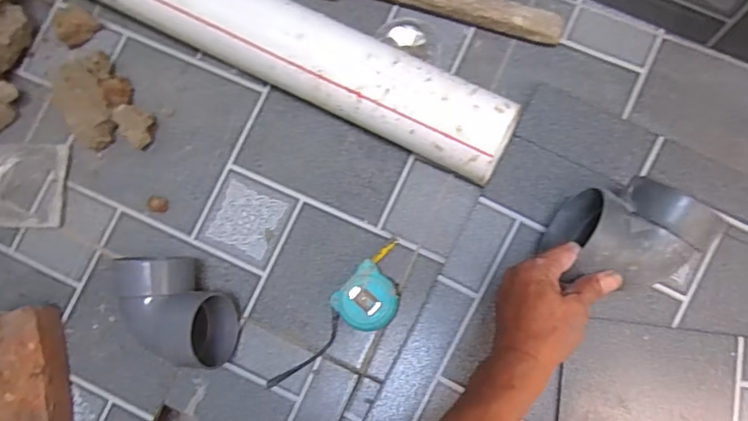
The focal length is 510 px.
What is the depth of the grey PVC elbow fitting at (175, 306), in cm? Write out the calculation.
Opposite edges: (120, 311), (240, 311)
True size ≈ 12.9 cm
Size in pixels = 240 - 120 = 120 px
Distance from the camera = focal length · true size / size in pixels = 510 · 12.9 / 120 = 54.8 cm
